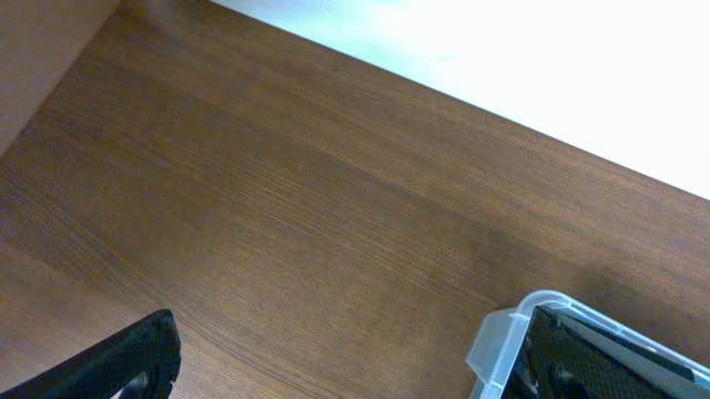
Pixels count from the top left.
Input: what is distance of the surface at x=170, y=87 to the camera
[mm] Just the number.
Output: 500
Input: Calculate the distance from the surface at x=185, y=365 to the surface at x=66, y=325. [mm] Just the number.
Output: 154
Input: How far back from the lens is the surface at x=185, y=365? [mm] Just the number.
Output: 408
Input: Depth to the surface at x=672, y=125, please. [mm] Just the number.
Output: 375
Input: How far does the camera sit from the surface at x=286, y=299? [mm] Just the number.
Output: 426
